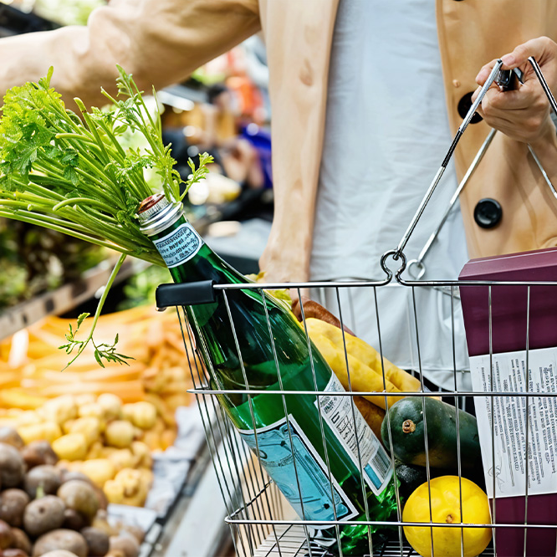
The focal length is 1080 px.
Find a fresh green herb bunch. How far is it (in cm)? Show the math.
Position in the image: (79, 174)
Opposite edges: (19, 86), (122, 362)
Span in pixels = sqrt((122 - 19)^2 + (362 - 86)^2) = 295 px
Actual span ≈ 23.7 cm
Depth = focal length * actual span / span in pixels = 1080 * 23.7 / 295 = 86.8 cm
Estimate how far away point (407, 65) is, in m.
1.099
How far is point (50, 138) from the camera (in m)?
0.856
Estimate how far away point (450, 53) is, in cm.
103.7
